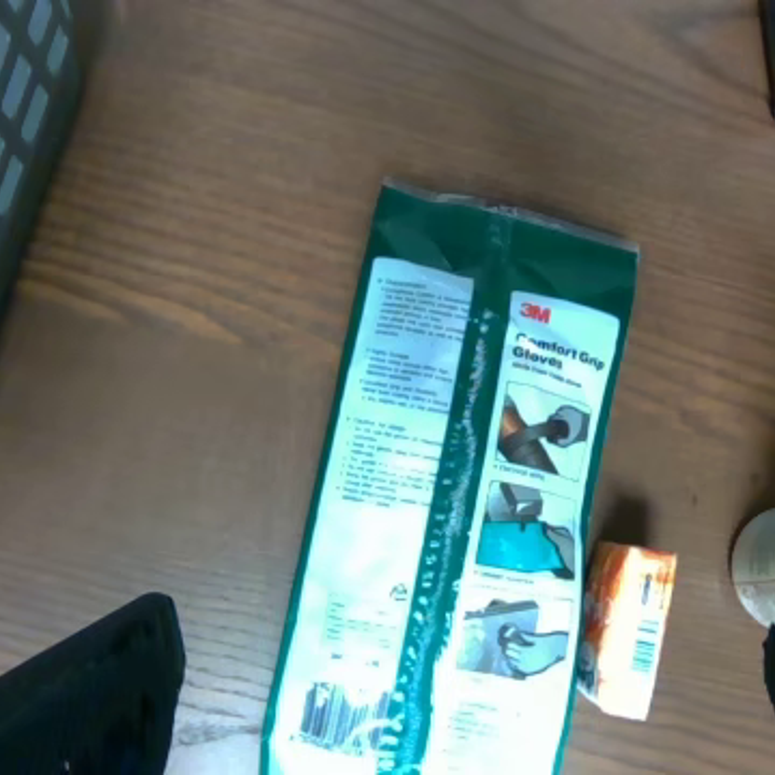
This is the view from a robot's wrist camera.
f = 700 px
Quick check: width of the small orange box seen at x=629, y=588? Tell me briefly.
Close to 1.4 inches.
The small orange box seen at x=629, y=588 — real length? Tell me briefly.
Maybe 2.9 inches.
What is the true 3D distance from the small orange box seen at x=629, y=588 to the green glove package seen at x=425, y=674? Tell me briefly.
4.0 inches or so.
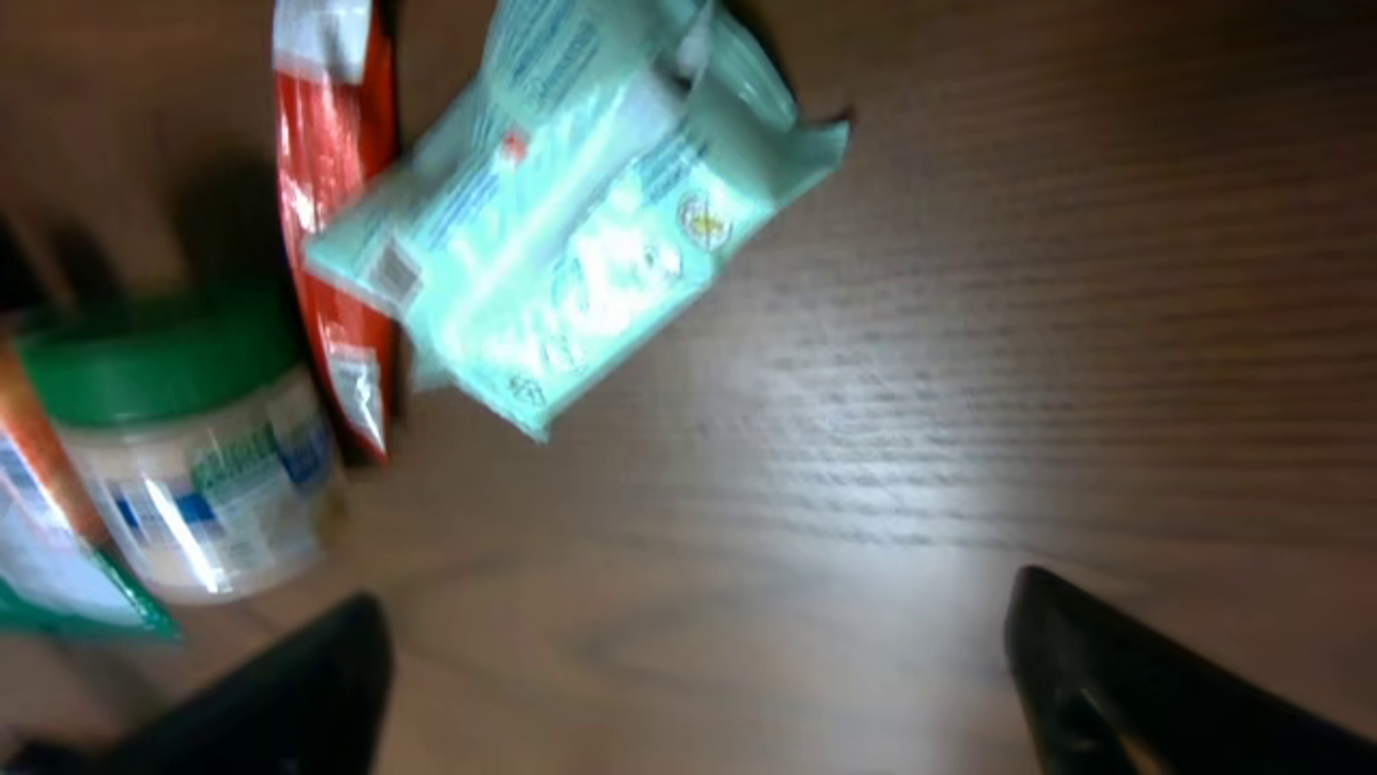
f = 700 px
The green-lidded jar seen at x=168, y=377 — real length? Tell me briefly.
Maybe 3.6 inches.
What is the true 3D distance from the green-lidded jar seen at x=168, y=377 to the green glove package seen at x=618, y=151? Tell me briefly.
5.3 inches or so.
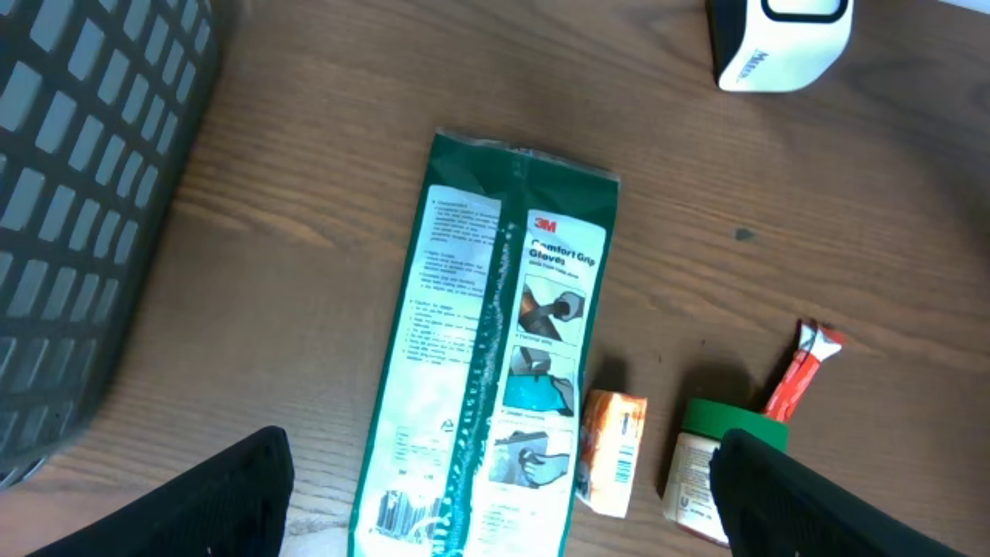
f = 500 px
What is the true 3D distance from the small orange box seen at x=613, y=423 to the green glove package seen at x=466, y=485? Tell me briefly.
4.0 inches or so.
